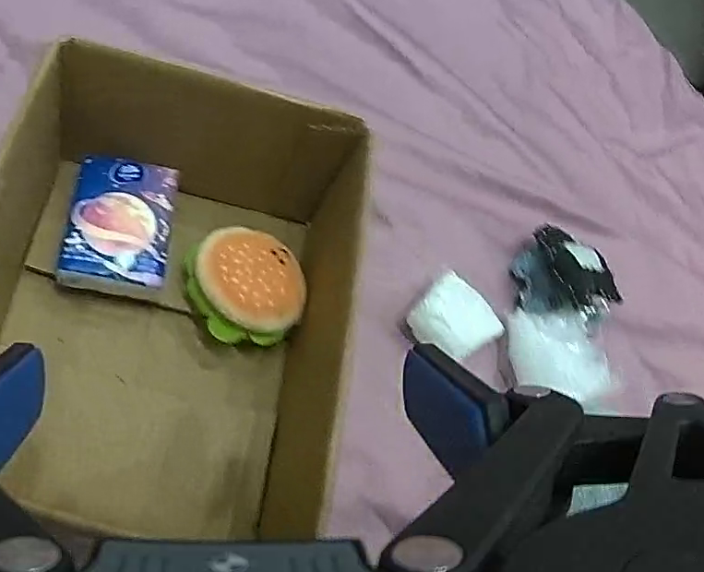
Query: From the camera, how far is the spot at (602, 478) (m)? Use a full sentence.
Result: The camera sees the spot at (602, 478) at a depth of 0.100 m.
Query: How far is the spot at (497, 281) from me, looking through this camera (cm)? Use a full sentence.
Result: In camera coordinates, the spot at (497, 281) has a depth of 42.3 cm.
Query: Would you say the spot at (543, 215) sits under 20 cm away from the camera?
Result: No
